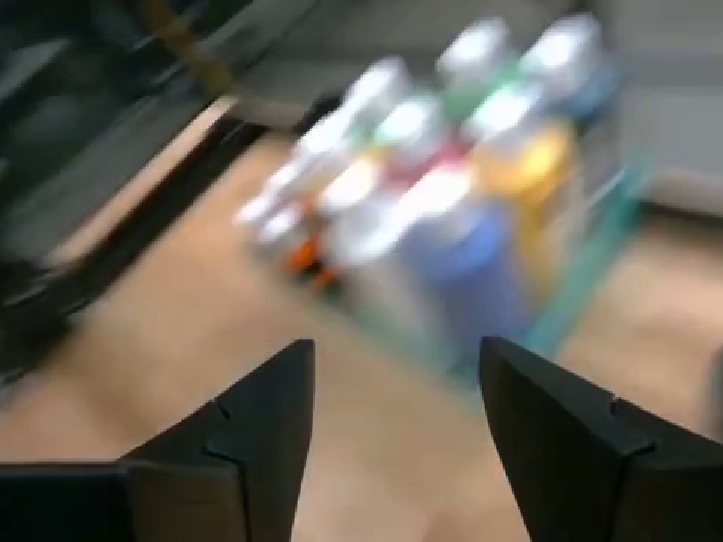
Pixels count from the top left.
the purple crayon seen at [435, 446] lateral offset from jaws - purple crayon not visible
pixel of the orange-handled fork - not in frame
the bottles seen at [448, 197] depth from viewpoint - 21.2cm
